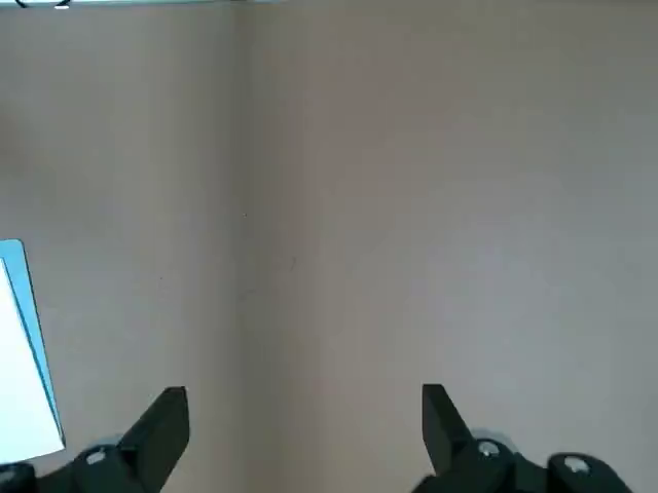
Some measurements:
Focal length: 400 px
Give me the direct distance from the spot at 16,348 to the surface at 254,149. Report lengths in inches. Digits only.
17.7
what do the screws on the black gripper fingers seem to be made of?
shiny metal
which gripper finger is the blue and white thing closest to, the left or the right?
the left one
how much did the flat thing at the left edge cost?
i can't tell its price from a photo.
